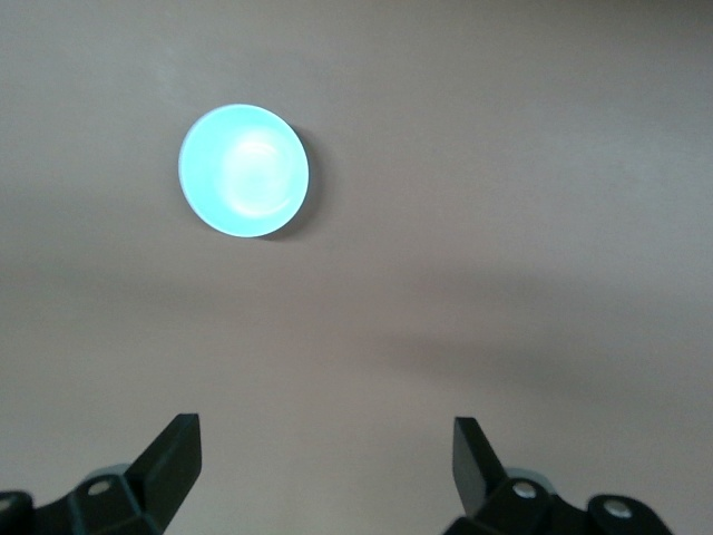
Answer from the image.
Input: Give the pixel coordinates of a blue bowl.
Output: (243,169)
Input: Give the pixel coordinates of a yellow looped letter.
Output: no yellow looped letter in this image
